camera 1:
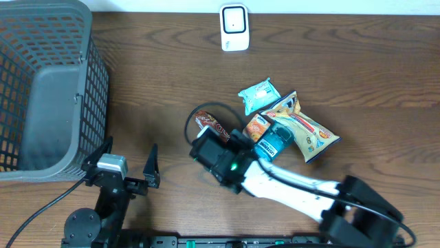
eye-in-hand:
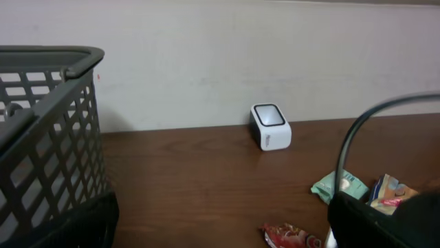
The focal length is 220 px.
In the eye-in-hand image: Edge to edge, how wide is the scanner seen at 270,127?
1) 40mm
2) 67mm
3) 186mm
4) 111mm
4)

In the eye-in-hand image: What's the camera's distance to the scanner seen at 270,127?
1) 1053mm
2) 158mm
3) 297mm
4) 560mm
4)

